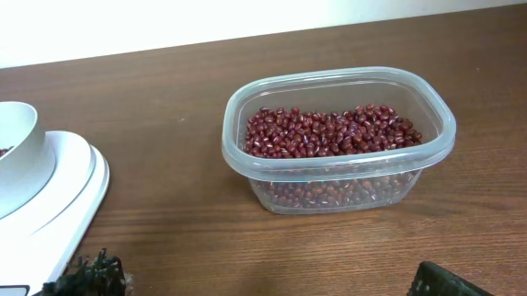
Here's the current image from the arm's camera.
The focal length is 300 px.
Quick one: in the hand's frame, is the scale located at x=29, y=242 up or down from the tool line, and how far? down by 0.076 m
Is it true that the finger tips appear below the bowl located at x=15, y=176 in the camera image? yes
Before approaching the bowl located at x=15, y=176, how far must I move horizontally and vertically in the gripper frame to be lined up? left by 0.188 m, down by 0.026 m
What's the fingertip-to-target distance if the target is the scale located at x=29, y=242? approx. 0.228 m
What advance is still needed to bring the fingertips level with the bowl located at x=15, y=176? approx. 0.119 m
